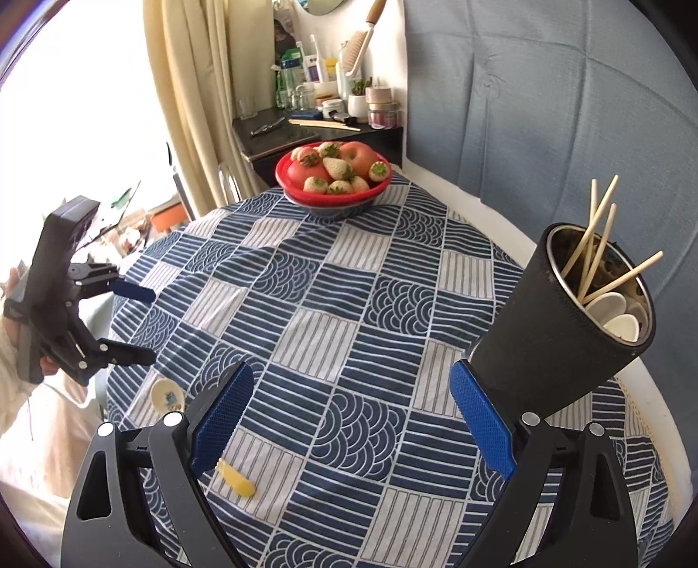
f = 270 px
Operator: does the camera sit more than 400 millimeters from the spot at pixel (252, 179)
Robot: Yep.
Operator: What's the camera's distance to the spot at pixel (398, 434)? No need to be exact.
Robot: The camera is 211 millimeters from the spot at pixel (398, 434).
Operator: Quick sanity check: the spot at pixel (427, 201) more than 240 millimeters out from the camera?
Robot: Yep.
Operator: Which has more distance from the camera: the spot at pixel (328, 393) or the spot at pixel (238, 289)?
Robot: The more distant is the spot at pixel (238, 289).
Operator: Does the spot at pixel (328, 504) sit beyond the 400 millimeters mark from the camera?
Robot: Nope.
